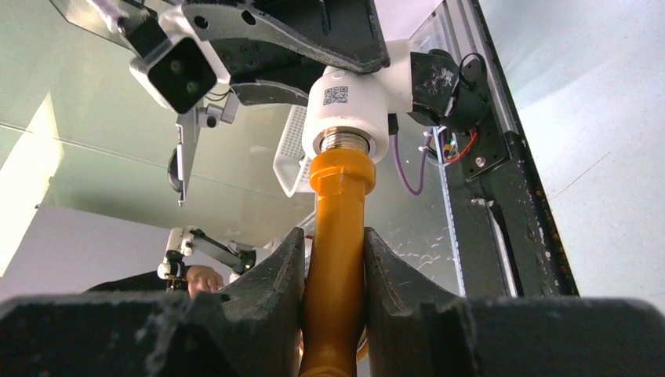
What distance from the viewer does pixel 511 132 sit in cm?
45.1

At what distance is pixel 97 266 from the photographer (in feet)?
5.53

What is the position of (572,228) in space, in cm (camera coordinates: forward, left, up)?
(35.6, -25.2, -4.2)

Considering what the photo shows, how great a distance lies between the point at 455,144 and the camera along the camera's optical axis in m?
0.54

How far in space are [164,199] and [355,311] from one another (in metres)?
1.90

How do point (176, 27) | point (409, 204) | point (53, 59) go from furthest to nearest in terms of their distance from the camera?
1. point (53, 59)
2. point (409, 204)
3. point (176, 27)

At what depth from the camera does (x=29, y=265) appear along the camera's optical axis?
5.118ft

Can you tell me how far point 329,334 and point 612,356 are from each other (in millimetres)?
77

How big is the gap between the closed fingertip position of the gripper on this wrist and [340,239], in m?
0.03

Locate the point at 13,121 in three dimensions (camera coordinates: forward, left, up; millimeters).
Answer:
(1372, 1321, 278)

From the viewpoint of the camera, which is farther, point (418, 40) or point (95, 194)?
point (95, 194)

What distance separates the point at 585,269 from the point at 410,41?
0.58 metres

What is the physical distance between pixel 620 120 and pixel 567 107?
6.2cm

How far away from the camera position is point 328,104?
0.14m

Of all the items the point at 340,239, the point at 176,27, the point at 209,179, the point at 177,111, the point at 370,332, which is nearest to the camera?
the point at 370,332

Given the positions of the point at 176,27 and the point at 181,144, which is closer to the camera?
the point at 176,27

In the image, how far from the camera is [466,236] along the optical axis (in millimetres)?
467

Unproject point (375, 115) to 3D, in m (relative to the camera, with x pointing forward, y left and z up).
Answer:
(0.137, -0.016, 0.030)

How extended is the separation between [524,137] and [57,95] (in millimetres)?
1580

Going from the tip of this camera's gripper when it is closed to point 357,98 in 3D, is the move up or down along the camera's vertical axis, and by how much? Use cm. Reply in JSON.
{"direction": "up", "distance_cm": 5.5}

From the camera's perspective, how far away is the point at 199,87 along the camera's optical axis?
239 mm

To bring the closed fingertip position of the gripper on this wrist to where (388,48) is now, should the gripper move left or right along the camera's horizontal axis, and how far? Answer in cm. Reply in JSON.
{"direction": "right", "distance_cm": 2.5}

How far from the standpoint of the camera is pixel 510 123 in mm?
460

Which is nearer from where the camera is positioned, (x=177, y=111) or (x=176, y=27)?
(x=176, y=27)

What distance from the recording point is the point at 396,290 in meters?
0.08

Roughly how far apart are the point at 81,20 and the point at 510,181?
3.125 feet

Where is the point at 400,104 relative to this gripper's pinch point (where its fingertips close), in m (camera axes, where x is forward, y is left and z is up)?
(0.012, -0.032, 0.058)
